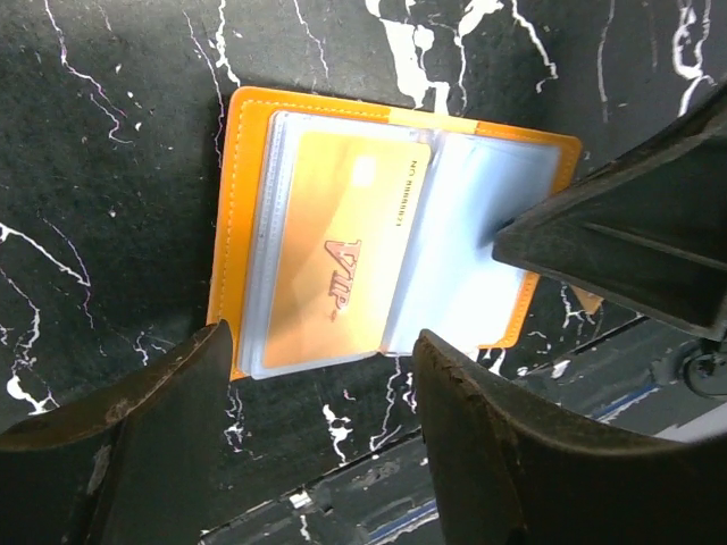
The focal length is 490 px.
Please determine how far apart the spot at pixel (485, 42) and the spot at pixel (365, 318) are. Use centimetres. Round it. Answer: 11 centimetres
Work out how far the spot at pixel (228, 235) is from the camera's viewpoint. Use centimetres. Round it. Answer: 16 centimetres
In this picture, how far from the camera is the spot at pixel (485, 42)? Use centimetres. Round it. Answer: 18 centimetres
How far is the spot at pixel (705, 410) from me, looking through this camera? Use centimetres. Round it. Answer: 40 centimetres
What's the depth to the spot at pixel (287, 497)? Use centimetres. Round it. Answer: 25 centimetres
